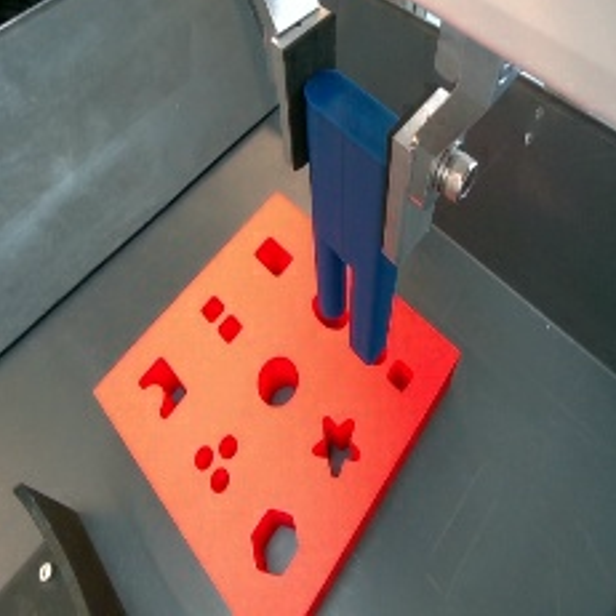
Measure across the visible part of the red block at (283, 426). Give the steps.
True span ≈ 22.8 cm
Endpoints: (160, 318), (374, 506)
Apparent span = √((374 - 160)² + (506 - 318)²) = 285 px
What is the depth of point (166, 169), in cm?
51.0
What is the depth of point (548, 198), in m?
0.366
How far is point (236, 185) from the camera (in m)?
0.523
